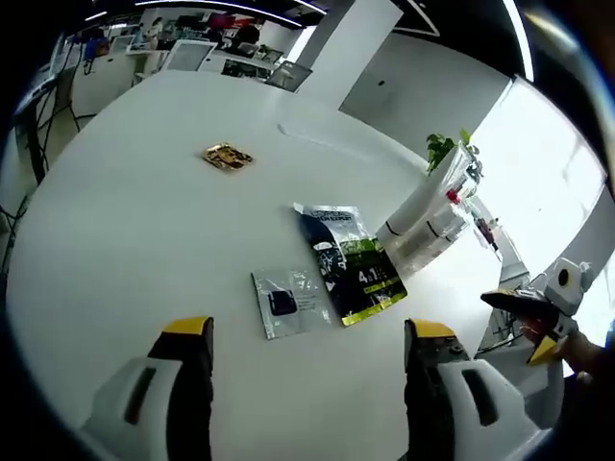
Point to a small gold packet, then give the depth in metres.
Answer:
(228, 157), 0.263 metres

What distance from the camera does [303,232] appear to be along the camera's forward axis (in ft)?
0.766

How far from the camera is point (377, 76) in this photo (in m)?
2.622

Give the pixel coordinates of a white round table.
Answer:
[135, 240]

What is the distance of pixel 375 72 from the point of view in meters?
2.637

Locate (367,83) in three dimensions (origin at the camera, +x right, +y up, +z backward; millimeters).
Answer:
(1001, 2615, -2803)

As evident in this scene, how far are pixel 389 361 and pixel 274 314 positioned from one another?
0.433 feet

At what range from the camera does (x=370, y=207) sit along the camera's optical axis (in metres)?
0.351

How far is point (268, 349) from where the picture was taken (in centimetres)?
13.5

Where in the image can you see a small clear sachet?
(286,302)

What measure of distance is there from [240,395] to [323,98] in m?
3.053

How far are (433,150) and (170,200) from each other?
111.8 centimetres

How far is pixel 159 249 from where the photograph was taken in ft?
0.463

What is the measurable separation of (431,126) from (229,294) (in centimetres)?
294.4

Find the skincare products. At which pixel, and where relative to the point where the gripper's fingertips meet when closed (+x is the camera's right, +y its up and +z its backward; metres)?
[356,267], offset (0.057, 0.007, -0.108)

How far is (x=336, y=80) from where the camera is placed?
221.9 cm

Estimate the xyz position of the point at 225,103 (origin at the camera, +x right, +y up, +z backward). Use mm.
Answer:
(-218, 323, -408)

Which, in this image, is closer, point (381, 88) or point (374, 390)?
point (374, 390)

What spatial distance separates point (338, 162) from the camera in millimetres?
425

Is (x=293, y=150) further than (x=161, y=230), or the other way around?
(x=293, y=150)

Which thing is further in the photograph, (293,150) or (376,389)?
(293,150)
